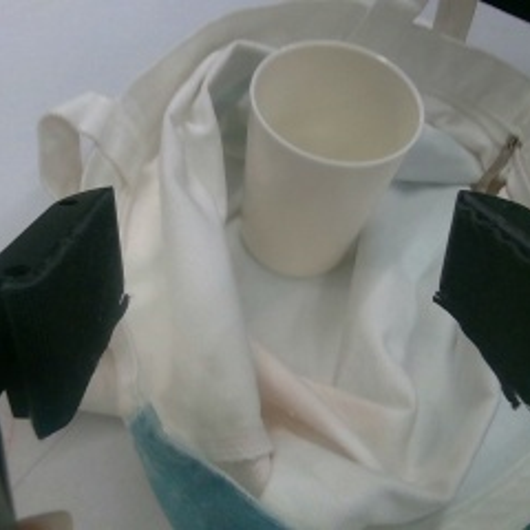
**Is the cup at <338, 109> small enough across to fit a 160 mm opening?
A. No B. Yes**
B

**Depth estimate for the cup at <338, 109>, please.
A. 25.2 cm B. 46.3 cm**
A

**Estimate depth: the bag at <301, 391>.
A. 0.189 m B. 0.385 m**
A

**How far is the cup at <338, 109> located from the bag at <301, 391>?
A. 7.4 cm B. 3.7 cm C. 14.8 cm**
C

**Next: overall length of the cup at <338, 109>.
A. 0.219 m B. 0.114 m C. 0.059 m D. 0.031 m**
B

